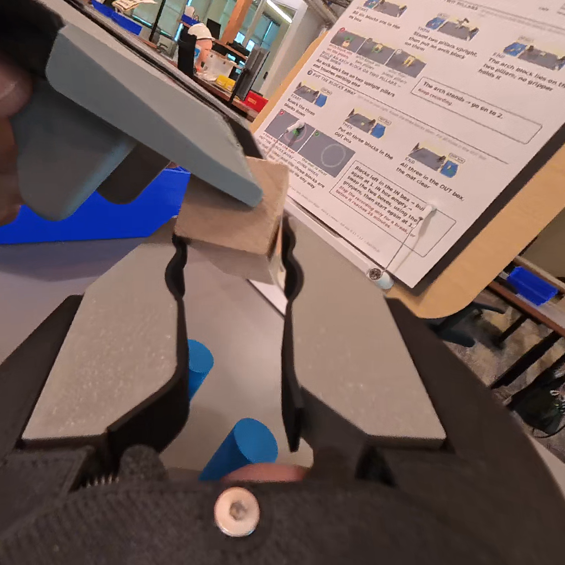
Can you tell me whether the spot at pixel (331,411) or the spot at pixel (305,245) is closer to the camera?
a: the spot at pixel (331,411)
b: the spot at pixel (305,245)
a
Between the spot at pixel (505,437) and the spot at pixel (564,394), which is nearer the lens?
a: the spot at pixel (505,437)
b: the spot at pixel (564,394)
a
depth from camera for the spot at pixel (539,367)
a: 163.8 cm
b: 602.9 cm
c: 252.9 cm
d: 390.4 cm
d
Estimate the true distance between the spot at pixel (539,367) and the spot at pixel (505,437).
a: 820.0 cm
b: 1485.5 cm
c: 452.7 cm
c
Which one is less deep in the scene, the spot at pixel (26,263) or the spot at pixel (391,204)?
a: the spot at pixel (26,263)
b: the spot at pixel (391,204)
a
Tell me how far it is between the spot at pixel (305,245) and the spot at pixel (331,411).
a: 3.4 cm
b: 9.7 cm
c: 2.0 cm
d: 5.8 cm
d
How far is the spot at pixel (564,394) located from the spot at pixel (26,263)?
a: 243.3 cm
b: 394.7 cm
a
